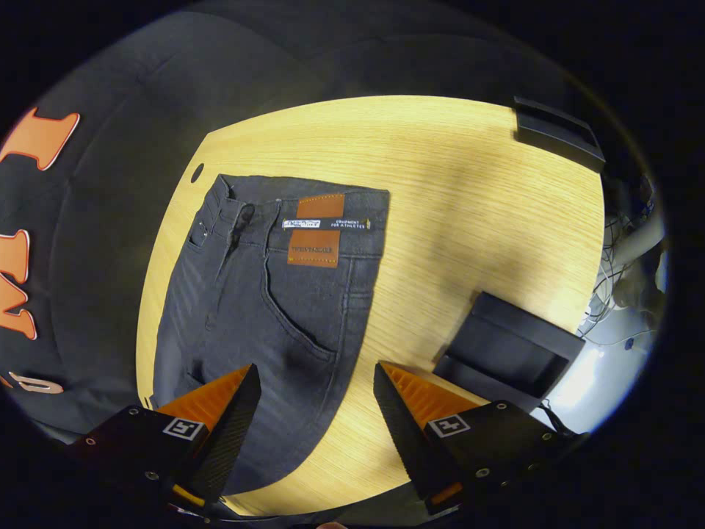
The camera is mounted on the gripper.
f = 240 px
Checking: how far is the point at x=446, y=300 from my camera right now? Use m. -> 0.129 metres or so.
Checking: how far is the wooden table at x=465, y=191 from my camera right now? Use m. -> 0.134 metres or so.
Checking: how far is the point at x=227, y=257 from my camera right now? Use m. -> 0.235 metres or so.
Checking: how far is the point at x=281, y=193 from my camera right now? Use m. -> 0.215 metres or so.
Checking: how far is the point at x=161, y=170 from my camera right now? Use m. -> 0.409 metres or so.
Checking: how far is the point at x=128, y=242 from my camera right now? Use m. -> 0.399 metres or so.
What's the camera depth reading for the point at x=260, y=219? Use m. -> About 0.221 metres from the camera.
